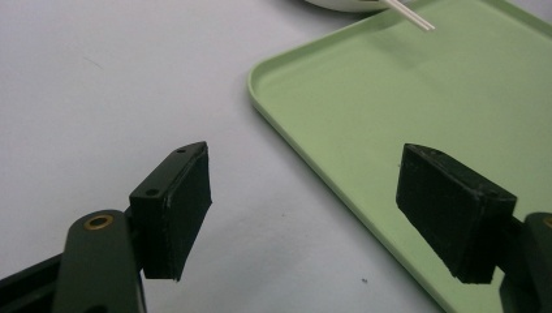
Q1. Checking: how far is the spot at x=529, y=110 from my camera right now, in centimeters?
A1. 26 centimeters.

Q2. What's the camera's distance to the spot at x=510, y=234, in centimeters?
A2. 7 centimeters.

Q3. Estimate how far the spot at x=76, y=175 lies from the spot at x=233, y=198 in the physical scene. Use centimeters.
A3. 9 centimeters.

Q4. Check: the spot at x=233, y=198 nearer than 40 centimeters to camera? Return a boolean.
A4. True

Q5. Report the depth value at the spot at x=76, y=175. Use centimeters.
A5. 17 centimeters.

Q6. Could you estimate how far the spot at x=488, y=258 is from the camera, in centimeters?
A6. 7 centimeters.

